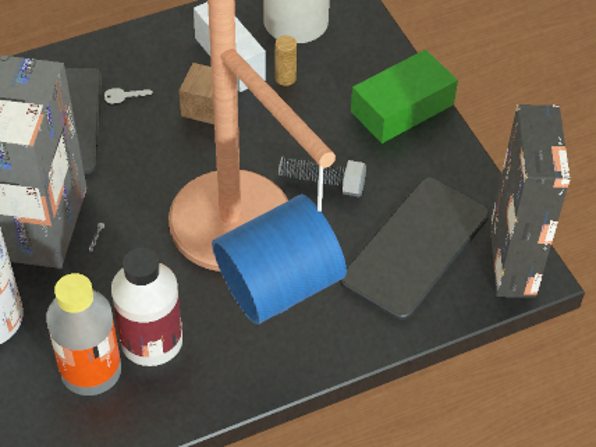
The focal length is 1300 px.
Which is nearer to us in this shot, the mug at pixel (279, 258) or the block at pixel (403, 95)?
mug
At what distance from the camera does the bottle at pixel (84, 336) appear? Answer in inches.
42.2
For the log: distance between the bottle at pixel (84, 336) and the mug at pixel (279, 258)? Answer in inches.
7.5
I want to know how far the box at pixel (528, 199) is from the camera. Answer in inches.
43.2
